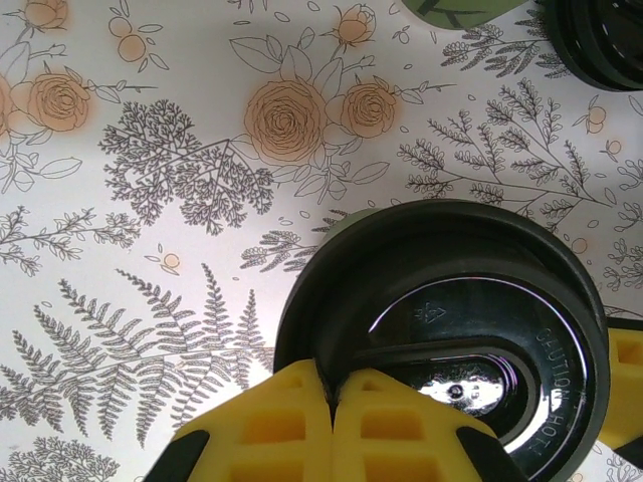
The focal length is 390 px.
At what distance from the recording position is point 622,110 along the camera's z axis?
0.204 meters

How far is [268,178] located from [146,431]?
157mm

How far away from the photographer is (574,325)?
0.089 meters

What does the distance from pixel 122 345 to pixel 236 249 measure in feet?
0.266

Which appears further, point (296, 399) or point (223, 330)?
point (223, 330)

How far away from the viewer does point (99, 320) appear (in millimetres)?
204

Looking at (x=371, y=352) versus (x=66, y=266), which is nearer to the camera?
(x=371, y=352)

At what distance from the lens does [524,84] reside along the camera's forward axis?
0.198 m

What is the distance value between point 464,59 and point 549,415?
0.165m

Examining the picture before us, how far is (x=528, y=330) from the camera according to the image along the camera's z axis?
91mm

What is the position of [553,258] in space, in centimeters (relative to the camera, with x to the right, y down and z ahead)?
(5.6, 0.4, 9.6)

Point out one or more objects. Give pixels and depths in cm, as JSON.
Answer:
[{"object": "round black plastic lid", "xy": [452, 301], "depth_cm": 8.8}]

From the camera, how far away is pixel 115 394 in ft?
0.694

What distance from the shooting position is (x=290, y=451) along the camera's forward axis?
58 mm

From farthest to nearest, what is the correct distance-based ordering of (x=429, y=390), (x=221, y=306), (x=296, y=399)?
(x=221, y=306) > (x=429, y=390) > (x=296, y=399)

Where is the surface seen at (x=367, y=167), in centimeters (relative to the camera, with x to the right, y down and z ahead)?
(2.1, -3.8, 19.9)

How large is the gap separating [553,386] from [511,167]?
5.48 inches

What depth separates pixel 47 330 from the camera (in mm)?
202
